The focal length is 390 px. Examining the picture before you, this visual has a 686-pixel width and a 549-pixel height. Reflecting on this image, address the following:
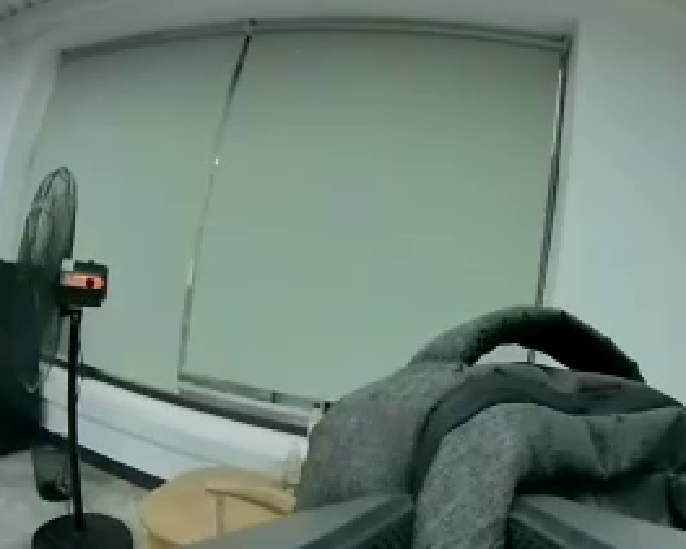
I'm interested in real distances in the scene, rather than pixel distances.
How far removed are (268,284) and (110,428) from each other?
4.745 ft

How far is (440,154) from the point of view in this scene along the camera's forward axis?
85.09 inches

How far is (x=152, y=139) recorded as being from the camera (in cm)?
279.1

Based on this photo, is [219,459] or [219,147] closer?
[219,459]

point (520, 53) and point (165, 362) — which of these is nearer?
point (520, 53)

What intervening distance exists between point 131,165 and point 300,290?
164.4 centimetres

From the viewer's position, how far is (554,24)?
6.369 ft

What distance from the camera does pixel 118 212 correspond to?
281.2 centimetres

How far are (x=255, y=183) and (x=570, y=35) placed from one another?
2144 mm

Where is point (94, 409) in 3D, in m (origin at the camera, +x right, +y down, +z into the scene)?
(-1.700, 0.856, 2.505)

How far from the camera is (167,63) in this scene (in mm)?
2853

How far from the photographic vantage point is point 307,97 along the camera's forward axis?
2.451 metres

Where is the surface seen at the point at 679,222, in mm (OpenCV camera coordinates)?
(1655, -301, 1500)

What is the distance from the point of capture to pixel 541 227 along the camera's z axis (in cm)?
195.1

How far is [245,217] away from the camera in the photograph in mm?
2476

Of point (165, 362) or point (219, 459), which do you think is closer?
point (219, 459)

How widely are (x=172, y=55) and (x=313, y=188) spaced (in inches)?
66.34
